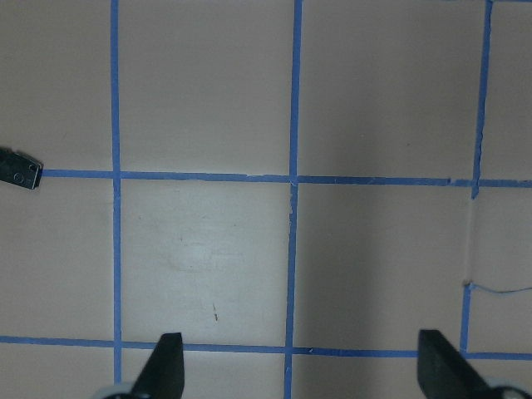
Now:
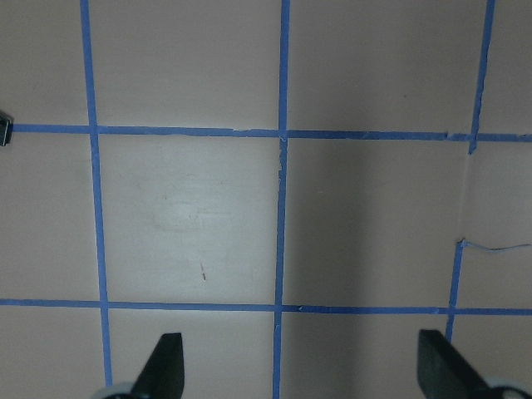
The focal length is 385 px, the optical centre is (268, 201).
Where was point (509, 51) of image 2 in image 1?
[505, 104]
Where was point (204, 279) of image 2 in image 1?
[216, 320]
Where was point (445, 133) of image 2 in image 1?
[448, 179]
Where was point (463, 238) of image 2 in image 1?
[470, 281]
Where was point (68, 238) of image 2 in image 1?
[87, 277]
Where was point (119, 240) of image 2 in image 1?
[135, 280]
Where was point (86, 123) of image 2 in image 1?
[111, 169]
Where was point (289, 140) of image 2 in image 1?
[299, 185]
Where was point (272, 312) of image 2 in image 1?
[282, 355]
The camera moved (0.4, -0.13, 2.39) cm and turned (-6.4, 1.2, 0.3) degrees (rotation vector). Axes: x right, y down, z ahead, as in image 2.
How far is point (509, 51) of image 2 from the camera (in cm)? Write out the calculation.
Match in image 1: (505, 104)
Lens distortion: small
With the camera's turn undone = (505, 104) rotated by (6.4, -1.2, -0.3) degrees = (501, 57)
Parallax in x = 501 - 509 = -8 px, too small to triangulate
Estimated depth ≈ 47.0 cm
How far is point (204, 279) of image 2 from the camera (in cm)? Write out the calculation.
Match in image 1: (216, 320)
Lens distortion: small
With the camera's turn undone = (216, 320) rotated by (6.4, -1.2, -0.3) degrees = (210, 275)
Parallax in x = 210 - 204 = 6 px, too small to triangulate
Estimated depth ≈ 52.8 cm
